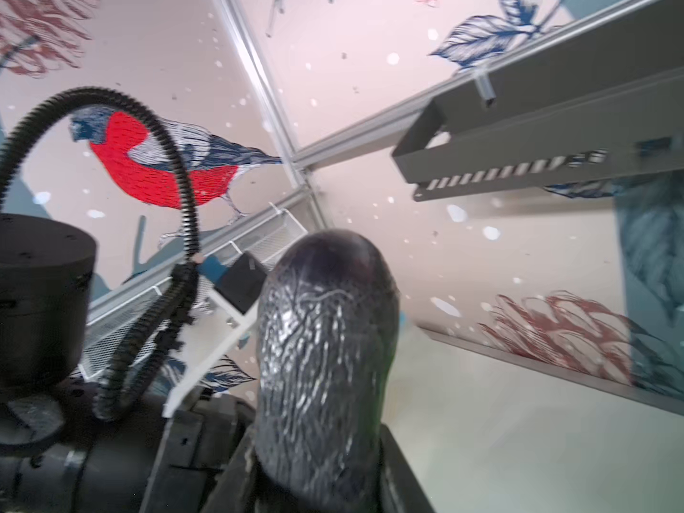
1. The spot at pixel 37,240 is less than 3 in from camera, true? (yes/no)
no
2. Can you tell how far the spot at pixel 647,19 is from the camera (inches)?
around 10.8 in
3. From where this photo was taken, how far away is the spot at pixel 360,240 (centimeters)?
around 8.1 cm
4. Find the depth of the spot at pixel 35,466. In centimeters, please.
around 13.0 cm
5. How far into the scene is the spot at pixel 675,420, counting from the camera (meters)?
around 0.406 m
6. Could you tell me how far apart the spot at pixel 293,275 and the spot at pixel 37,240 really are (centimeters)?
around 13.6 cm
